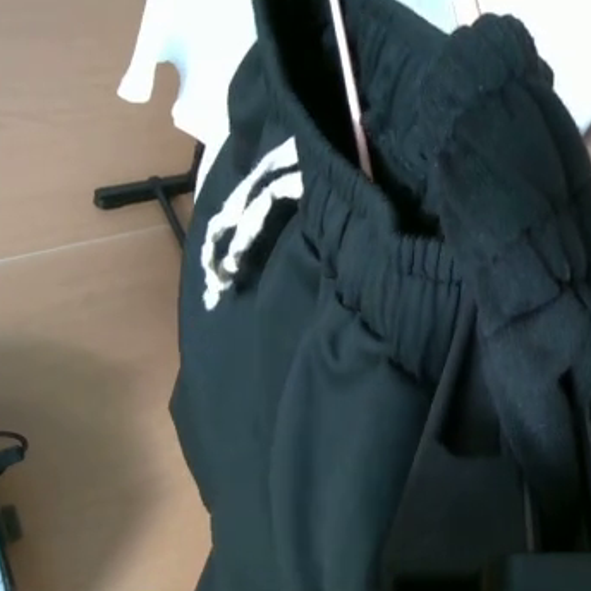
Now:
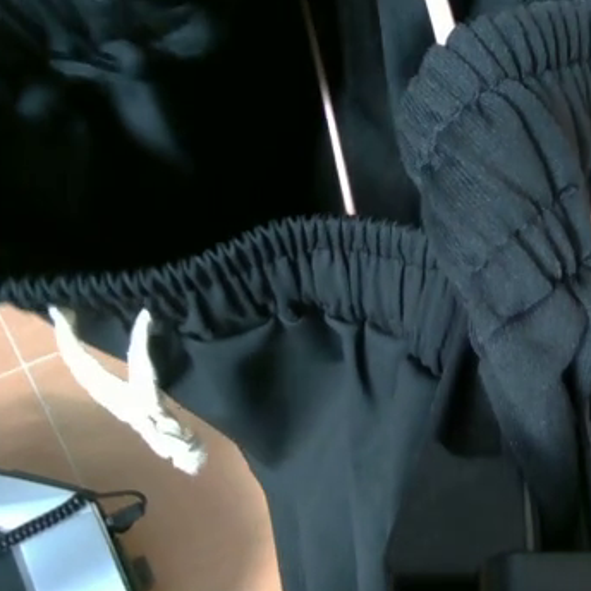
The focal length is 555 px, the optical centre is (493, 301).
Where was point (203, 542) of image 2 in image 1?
[85, 496]
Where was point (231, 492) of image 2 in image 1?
[123, 446]
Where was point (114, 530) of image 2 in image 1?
out of view
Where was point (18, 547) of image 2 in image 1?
out of view
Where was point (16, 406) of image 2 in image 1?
out of view
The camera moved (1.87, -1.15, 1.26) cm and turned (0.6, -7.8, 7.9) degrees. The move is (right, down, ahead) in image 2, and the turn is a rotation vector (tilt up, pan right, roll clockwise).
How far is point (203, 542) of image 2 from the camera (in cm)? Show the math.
Same point in image 1: (85, 496)
Lens distortion: too large to triangulate
Estimated depth ≈ 104.2 cm
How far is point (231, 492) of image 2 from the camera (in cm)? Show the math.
Same point in image 1: (123, 446)
Lens distortion: too large to triangulate
Estimated depth ≈ 109.9 cm
